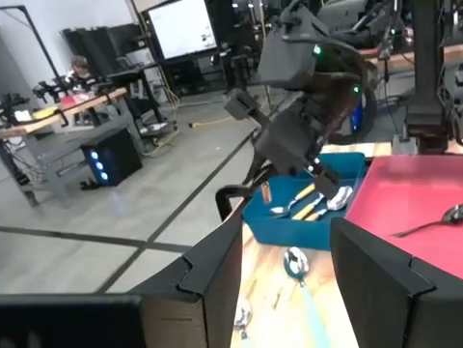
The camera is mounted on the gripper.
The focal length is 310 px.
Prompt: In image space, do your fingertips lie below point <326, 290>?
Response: No

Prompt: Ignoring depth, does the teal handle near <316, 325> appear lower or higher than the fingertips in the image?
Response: Lower

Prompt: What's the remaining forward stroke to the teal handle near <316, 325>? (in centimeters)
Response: 21.8cm

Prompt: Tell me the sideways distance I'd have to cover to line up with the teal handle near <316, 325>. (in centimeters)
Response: Right: 6.7cm

